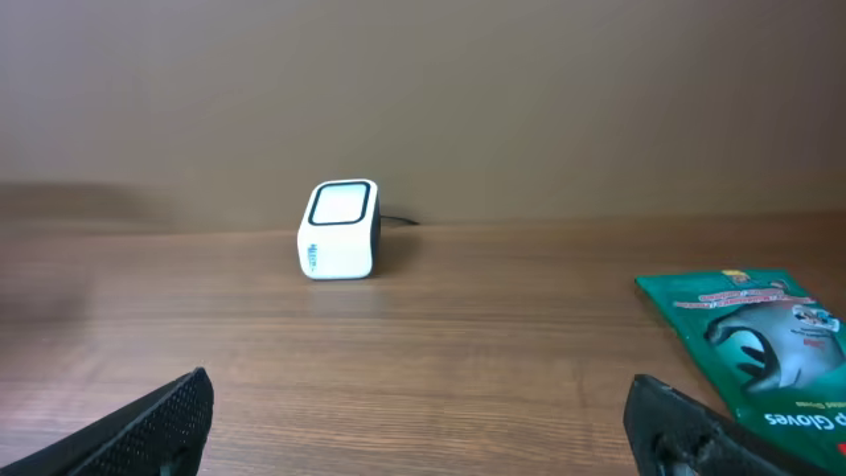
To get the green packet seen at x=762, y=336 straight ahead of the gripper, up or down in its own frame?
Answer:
down
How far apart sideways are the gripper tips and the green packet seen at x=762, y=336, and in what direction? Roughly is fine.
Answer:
28 centimetres right
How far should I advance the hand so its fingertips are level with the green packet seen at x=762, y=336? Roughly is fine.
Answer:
21 centimetres
